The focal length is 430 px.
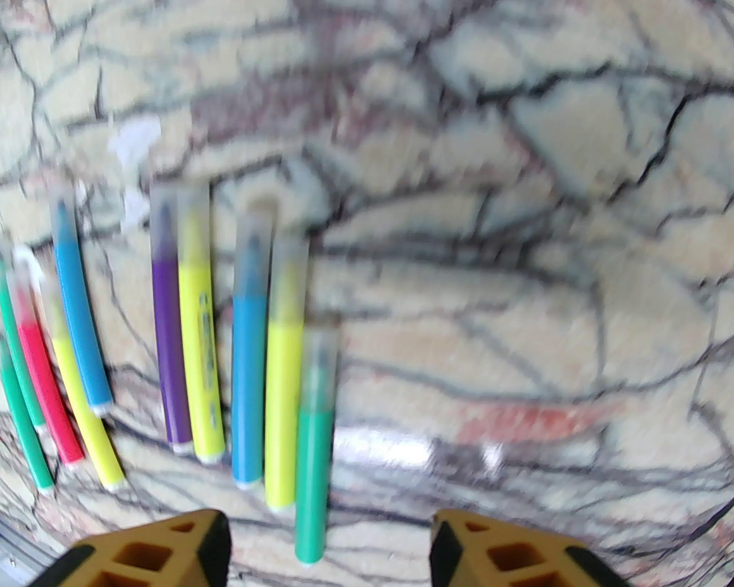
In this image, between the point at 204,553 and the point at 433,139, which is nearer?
the point at 204,553

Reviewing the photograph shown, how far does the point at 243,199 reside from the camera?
0.18 meters

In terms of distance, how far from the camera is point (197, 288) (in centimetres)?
17.9

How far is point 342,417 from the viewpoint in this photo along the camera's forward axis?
0.624 feet

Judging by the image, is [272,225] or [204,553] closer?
[204,553]

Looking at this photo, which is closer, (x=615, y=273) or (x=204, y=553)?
(x=204, y=553)

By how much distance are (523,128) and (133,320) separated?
0.693 ft

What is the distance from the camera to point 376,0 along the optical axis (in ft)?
0.54

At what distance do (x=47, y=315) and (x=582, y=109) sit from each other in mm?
304

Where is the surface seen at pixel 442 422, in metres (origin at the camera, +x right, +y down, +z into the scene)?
(0.035, 0.059, 0.186)

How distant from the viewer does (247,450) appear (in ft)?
0.60

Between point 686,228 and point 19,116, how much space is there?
0.41 metres

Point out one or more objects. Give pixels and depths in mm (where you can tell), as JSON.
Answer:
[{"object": "small clear plastic pen caps", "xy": [320, 357]}, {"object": "green pen", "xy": [314, 454], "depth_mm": 186}]

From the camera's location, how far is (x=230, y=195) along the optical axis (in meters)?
0.18

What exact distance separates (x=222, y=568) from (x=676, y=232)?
22.6 centimetres

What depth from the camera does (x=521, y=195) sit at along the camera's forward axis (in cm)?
17.1

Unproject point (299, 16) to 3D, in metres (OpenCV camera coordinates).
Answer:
(-0.030, -0.133, 0.169)

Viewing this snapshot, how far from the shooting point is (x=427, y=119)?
0.561 feet
